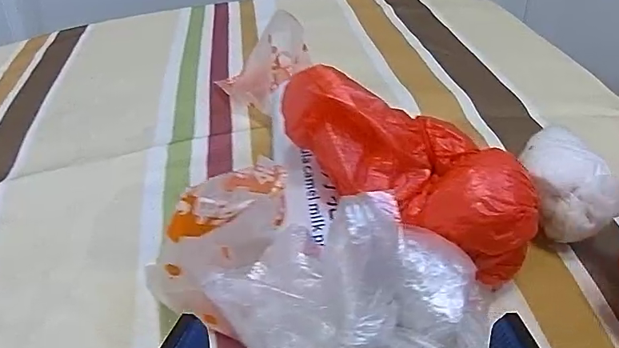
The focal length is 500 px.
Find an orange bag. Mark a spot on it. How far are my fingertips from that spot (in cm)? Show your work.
Where the fingertips would meet: at (350, 328), depth: about 13.1 cm
Orange bag: at (467, 192), depth: about 15.0 cm
Forward = object depth - fingertip depth = 15.0 - 13.1 = 1.9 cm
Right of the fingertips: about 3.6 cm
Down from the fingertips: about -3.7 cm
Total distance = sqrt(forward^2 + right^2 + down^2) = sqrt(1.9^2 + 3.6^2 + (-3.7)^2) = 5.5 cm
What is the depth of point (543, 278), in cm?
17.4
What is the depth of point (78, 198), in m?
0.204
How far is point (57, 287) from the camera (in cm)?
16.7
